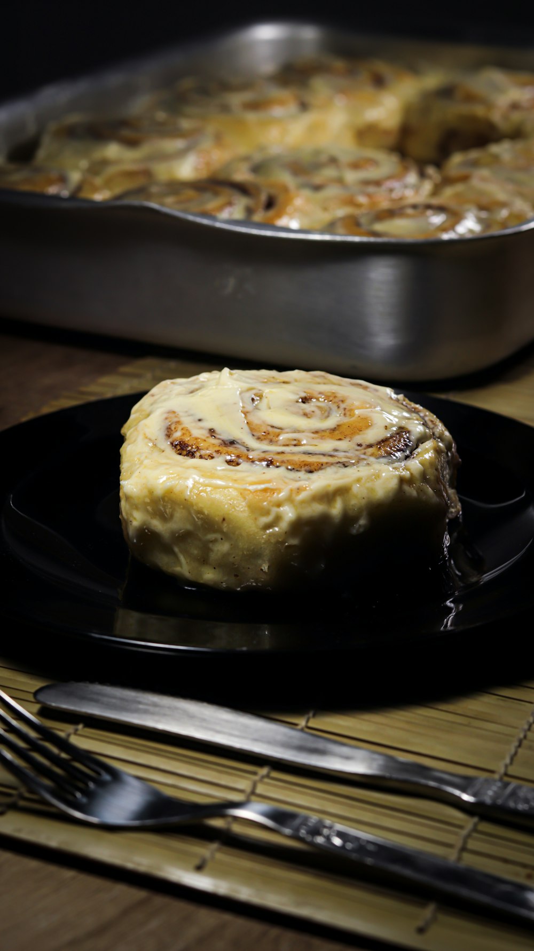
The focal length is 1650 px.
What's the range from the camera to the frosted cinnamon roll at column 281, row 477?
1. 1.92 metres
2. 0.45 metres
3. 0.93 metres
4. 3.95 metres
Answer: 2. 0.45 metres
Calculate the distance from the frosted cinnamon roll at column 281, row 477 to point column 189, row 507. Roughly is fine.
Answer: 0.03 metres
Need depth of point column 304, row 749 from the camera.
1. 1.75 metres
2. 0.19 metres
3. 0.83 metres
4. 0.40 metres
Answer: 4. 0.40 metres
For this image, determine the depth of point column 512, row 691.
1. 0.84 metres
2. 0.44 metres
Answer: 2. 0.44 metres
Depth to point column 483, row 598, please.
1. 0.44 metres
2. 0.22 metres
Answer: 1. 0.44 metres
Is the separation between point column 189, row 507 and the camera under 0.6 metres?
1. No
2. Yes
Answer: 2. Yes
